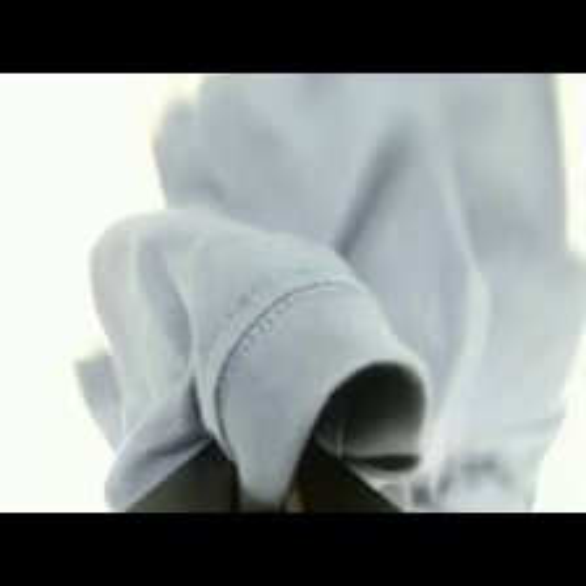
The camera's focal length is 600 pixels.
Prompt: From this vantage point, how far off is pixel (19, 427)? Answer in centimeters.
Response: About 32.9 centimeters.

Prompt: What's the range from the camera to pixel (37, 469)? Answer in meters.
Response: Somewhere near 0.333 meters.

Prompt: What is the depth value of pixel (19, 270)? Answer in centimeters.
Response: It's about 31.3 centimeters away.

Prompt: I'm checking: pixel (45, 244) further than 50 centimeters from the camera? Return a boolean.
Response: False

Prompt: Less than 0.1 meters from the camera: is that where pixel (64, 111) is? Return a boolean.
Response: False

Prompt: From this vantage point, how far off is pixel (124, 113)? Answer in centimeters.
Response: 29.4 centimeters.

